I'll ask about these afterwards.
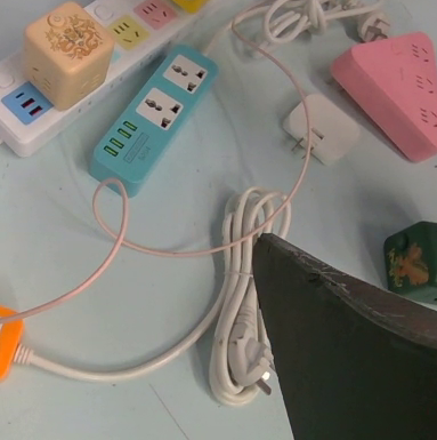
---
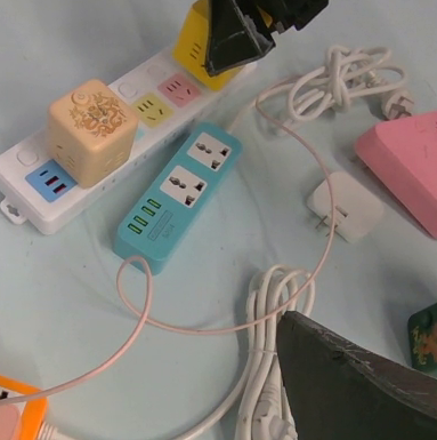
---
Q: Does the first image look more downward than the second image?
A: Yes.
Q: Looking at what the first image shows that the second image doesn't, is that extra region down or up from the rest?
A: Down.
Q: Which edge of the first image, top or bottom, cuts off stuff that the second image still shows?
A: Top.
